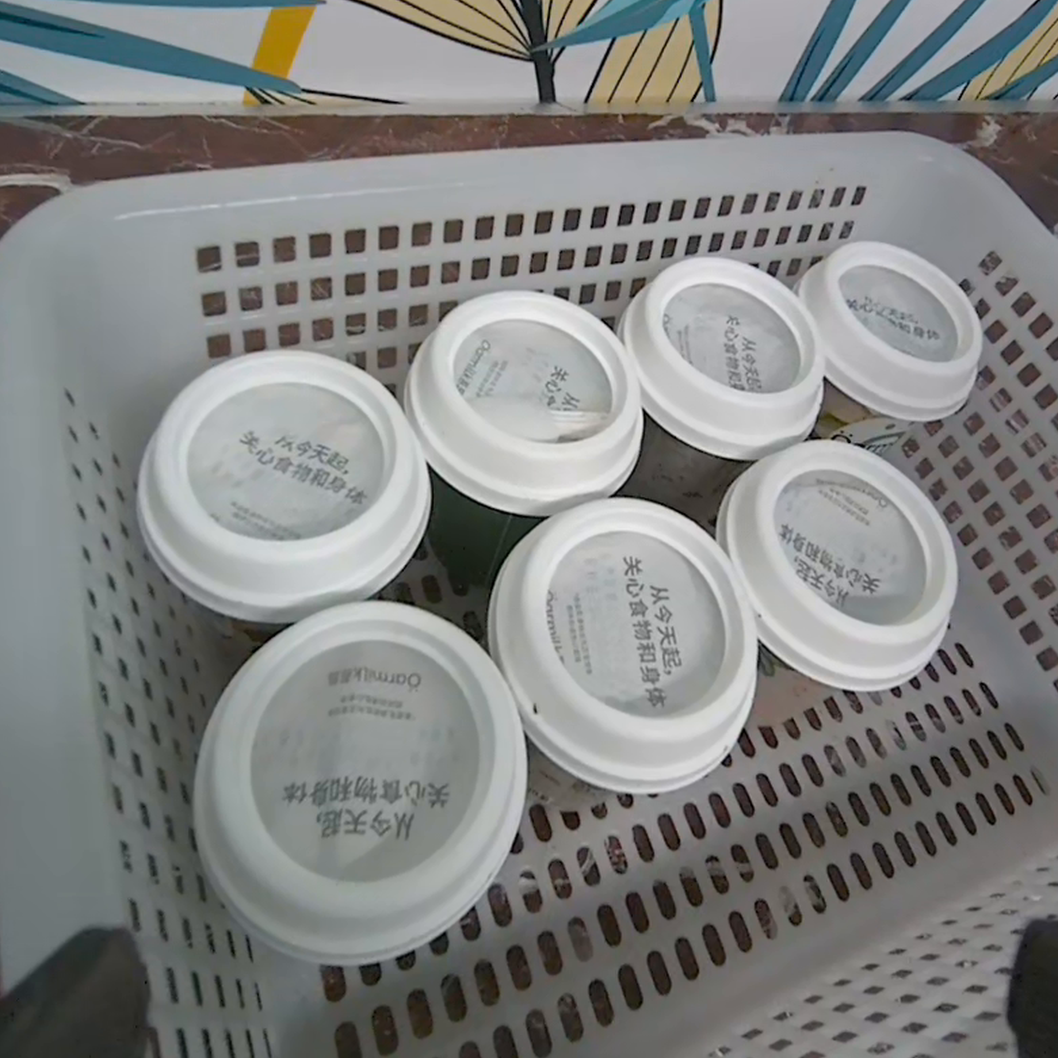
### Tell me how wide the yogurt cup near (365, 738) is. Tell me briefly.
Roughly 6.9 cm.

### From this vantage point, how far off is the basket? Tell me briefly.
It's roughly 24.7 cm from the lens.

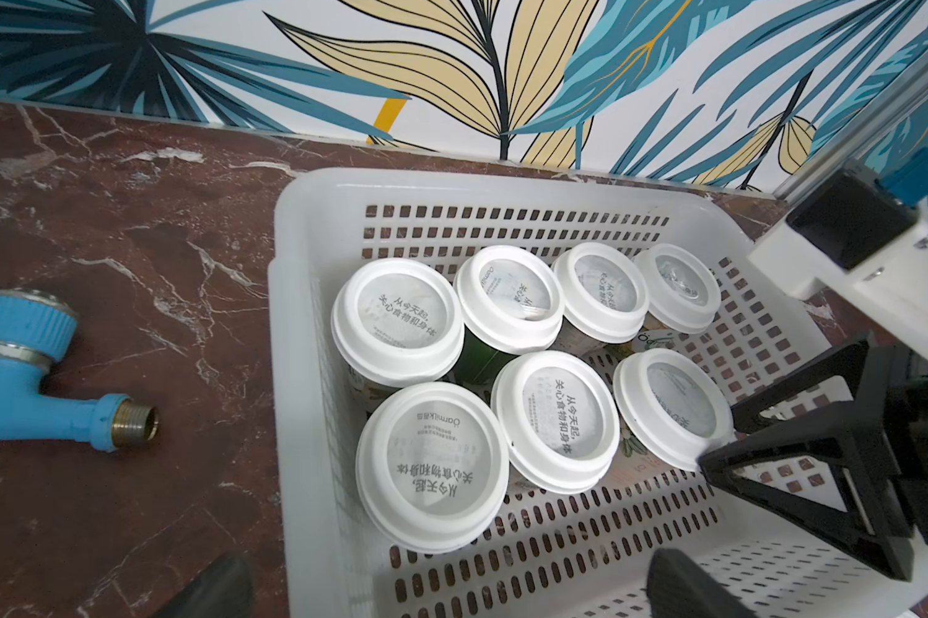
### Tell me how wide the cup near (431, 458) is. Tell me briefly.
Roughly 6.8 cm.

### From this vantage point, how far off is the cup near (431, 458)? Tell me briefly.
It's roughly 19.5 cm from the lens.

